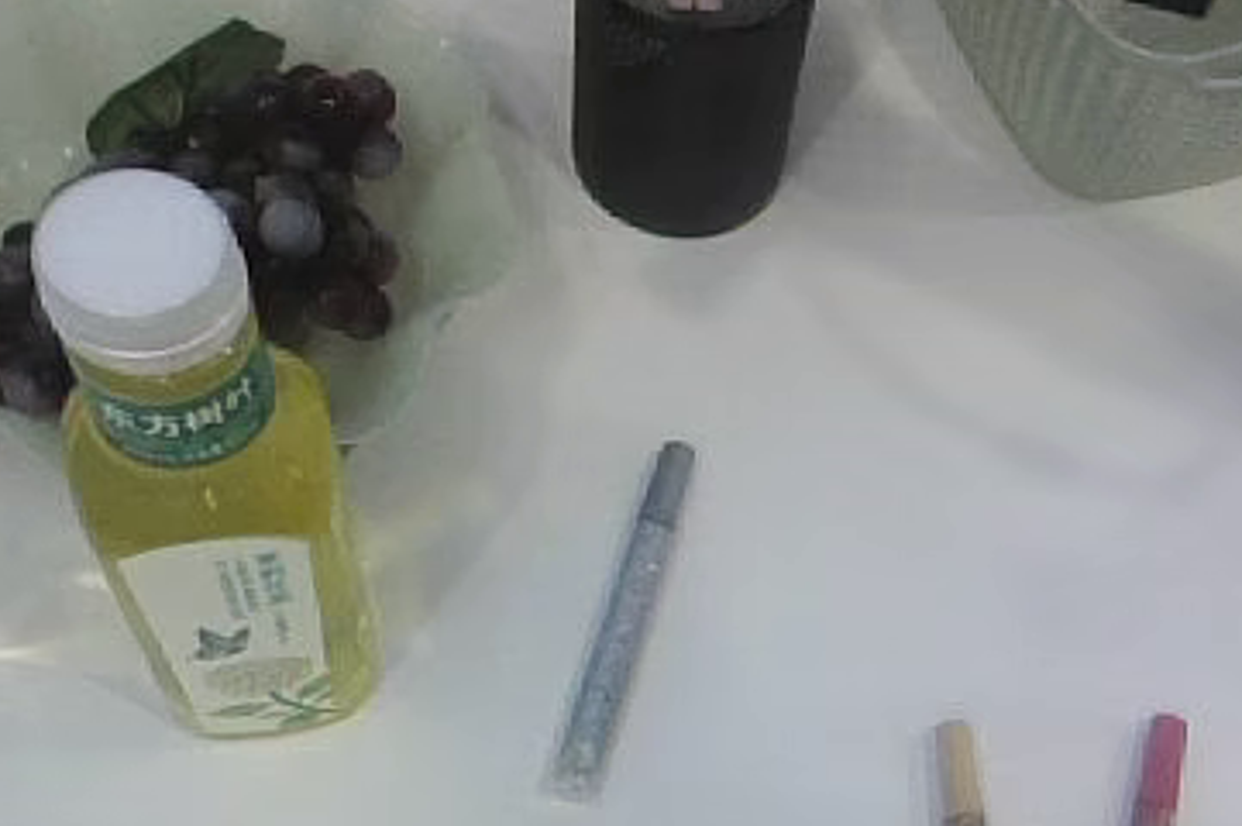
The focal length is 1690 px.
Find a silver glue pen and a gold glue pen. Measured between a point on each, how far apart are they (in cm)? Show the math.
Silver glue pen: pixel (624, 621), depth ≈ 54.0 cm
Gold glue pen: pixel (961, 813), depth ≈ 53.1 cm
Difference across the image ≈ 12.3 cm
Depth difference = 54.0 - 53.1 = 0.9 cm
Distance = √(difference across the image² + depth difference²) = √(12.3² + 0.9²) = 12.3 cm
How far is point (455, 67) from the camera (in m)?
0.57
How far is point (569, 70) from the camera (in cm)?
64.9
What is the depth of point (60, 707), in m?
0.51
